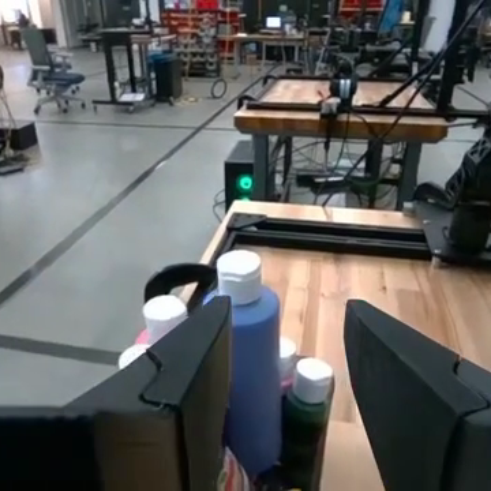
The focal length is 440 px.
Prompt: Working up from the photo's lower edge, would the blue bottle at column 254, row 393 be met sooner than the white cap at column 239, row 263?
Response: yes

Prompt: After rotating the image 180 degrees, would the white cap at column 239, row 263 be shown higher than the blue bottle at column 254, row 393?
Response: no

